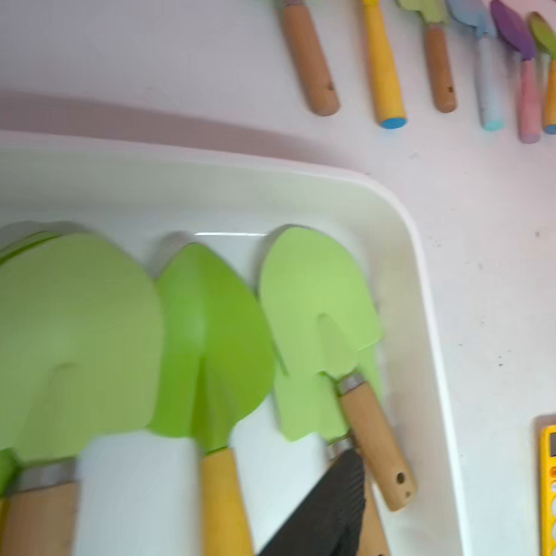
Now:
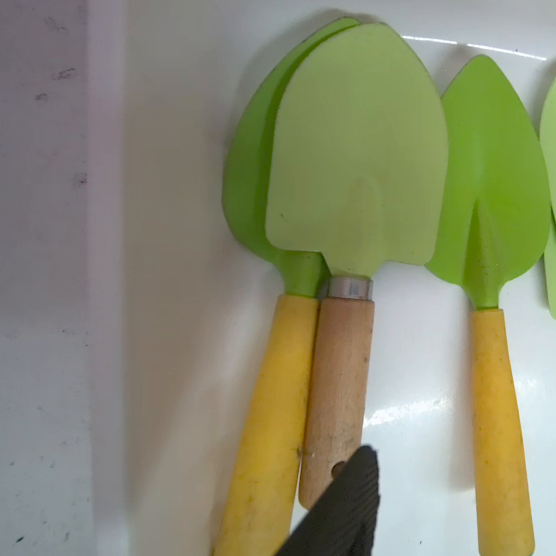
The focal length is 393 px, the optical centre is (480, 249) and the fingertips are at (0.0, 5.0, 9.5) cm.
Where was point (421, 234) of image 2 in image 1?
[136, 403]
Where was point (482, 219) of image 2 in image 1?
[208, 373]
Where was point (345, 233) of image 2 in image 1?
[40, 422]
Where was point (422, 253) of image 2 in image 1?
[139, 419]
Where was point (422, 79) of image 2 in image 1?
[131, 271]
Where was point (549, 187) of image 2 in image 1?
[272, 333]
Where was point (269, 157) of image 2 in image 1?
out of view
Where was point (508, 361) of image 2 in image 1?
[238, 495]
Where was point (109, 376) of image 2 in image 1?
out of view
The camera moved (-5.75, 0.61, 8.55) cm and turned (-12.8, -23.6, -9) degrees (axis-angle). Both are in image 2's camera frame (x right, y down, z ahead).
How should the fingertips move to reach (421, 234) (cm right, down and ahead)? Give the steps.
Same point in image 1: (136, 403)
Lens distortion: small
Corrected for the turn = (136, 403) rotated by (12.8, 23.6, 9) degrees = (355, 256)
Shift in x = 355 - 421 = -66 px
Pixels from centre = 355 - 480 = -125 px
Depth = (focal length * move right - pixels from centre * move ahead) / shift = (393 * (-5.75) - (-125) * 8.55) / (-66) = (-2259.75 - (-1068.75)) / (-66) = -1191 / (-66) = 18.0 cm
Right of the camera = (x - centre x) * depth / focal length = (421 - 480) * 18.0 / 393 = -2.7 cm
Down from the camera = (y - centre y) * depth / focal length = (234 - 249) * 18.0 / 393 = -0.7 cm
From the fingertips = (right, down, depth) - fingertips = (-2.7, -0.7, 18.0) - (0.0, 5.0, 9.5) = (-2.7, -5.7, 8.5) cm
Between the fingers? no
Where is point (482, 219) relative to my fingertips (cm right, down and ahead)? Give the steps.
Same point in image 1: (208, 373)
Lens distortion: small
Corrected for the turn = (208, 373) rotated by (12.8, 23.6, 9) degrees = (401, 244)
Shift in x = 401 - 482 = -81 px
Pixels from centre = 401 - 480 = -79 px
Depth = (focal length * move right - pixels from centre * move ahead) / shift = (393 * (-5.75) - (-79) * 8.55) / (-81) = (-2259.75 - (-675.45)) / (-81) = -1584.3 / (-81) = 19.6 cm
Right of the camera = (x - centre x) * depth / focal length = (482 - 480) * 19.6 / 393 = 0.1 cm
Down from the camera = (y - centre y) * depth / focal length = (219 - 249) * 19.6 / 393 = -1.5 cm
From the fingertips = (right, down, depth) - fingertips = (0.1, -1.5, 19.6) - (0.0, 5.0, 9.5) = (0.1, -6.5, 10.1) cm
Between the fingers? no
